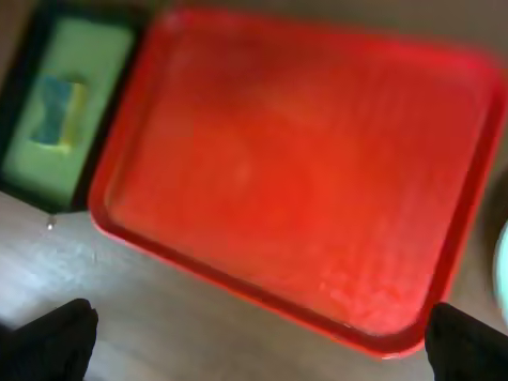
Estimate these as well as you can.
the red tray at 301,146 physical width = 41.4 centimeters
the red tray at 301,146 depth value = 37.8 centimeters
